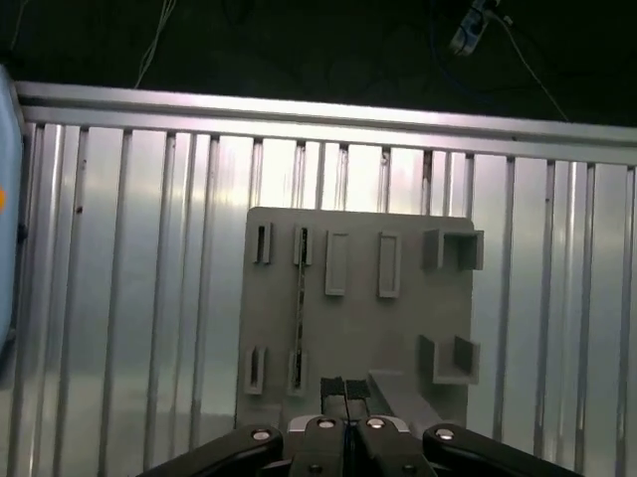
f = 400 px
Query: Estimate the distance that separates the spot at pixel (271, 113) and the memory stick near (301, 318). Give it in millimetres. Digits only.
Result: 189
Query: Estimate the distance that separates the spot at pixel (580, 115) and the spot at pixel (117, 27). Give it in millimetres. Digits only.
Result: 1457
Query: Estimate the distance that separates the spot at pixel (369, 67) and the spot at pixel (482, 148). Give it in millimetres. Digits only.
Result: 940
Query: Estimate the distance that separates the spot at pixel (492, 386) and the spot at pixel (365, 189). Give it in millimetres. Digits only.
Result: 217
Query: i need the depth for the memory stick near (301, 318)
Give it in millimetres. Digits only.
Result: 350
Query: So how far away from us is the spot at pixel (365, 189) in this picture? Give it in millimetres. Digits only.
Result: 365
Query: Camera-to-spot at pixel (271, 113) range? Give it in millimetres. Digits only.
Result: 363
